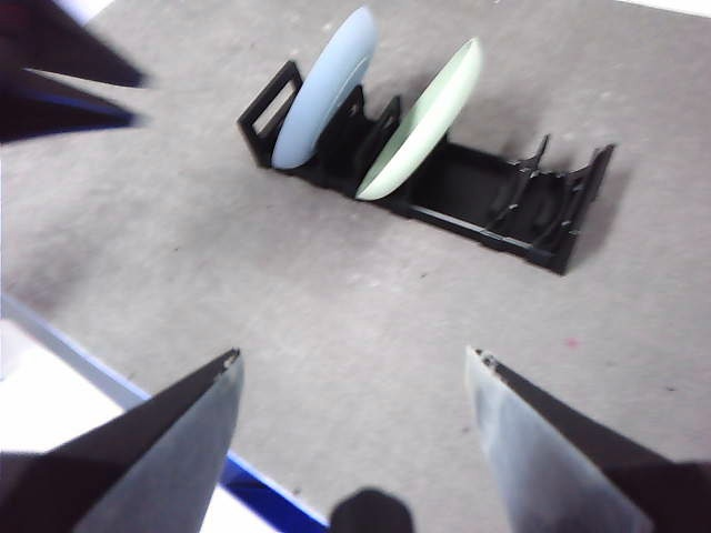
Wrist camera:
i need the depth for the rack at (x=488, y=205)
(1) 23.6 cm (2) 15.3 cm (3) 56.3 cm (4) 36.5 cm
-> (3)
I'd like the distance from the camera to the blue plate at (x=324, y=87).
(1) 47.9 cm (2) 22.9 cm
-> (1)
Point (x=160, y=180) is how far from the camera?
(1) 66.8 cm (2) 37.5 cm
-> (1)
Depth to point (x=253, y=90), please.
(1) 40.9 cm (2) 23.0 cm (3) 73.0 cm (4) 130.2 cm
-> (3)
